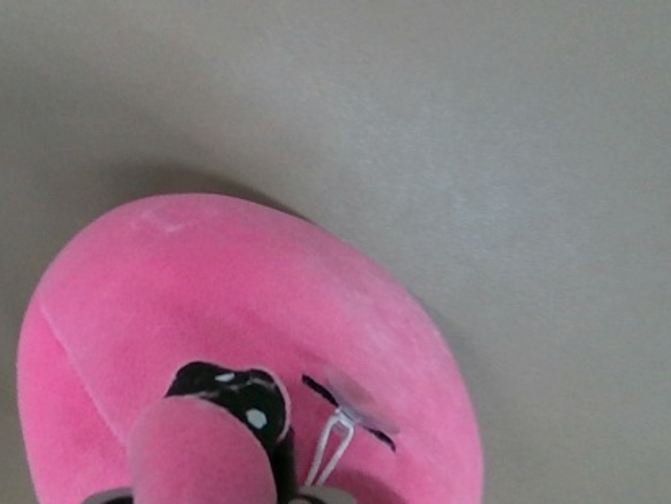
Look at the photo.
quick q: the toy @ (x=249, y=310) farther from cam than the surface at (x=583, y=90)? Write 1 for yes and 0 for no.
0
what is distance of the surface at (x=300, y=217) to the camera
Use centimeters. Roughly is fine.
About 29cm
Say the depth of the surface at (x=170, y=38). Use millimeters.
About 272mm
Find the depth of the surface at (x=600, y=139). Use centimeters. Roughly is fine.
About 29cm
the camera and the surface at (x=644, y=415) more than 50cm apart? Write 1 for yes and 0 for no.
0
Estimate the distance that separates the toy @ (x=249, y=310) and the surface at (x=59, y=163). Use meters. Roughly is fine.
About 0.12m
